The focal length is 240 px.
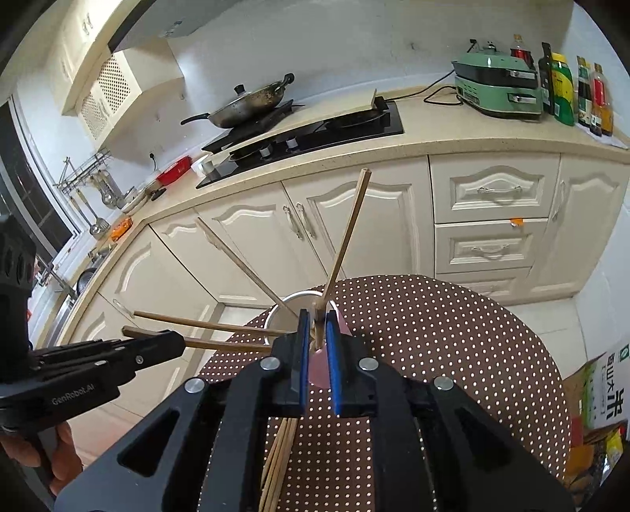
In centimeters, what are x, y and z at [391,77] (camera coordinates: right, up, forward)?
(32.3, 75.3, 78.1)

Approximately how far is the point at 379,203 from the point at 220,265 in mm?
783

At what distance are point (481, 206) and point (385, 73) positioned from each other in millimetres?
693

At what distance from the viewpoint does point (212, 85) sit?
3.107 ft

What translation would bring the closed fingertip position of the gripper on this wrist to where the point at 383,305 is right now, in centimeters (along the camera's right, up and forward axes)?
(9.7, -3.2, 20.4)

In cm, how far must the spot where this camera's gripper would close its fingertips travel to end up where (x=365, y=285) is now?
25.2

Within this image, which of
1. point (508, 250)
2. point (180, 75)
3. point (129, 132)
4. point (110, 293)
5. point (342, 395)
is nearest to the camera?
point (342, 395)

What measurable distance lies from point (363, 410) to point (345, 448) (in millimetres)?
225

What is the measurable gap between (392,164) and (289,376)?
0.566 meters

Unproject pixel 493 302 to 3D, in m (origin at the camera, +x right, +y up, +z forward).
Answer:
(0.244, -0.062, 0.261)

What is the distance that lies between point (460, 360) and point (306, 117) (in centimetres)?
74.0

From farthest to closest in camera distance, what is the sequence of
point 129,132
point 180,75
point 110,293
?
point 129,132
point 180,75
point 110,293

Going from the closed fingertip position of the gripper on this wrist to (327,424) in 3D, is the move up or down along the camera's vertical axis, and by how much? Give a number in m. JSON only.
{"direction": "down", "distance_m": 0.163}

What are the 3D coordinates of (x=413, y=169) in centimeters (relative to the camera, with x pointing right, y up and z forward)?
(24.2, 21.2, 53.0)

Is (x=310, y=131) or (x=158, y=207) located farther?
(x=158, y=207)

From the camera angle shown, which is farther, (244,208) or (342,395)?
(244,208)

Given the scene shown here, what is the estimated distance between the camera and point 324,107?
70.5cm

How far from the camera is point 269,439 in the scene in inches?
9.50

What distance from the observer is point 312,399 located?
0.269 m

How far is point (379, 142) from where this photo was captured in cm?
52.9

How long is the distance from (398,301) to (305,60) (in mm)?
1048

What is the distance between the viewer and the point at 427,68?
2.281 feet

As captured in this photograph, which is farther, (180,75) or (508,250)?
(180,75)

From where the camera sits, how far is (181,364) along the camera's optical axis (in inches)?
43.46

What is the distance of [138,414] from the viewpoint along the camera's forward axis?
77.6 cm

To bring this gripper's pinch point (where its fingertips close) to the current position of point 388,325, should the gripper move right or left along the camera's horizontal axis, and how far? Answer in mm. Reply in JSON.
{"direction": "right", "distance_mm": 98}

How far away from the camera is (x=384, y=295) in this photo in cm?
34.3
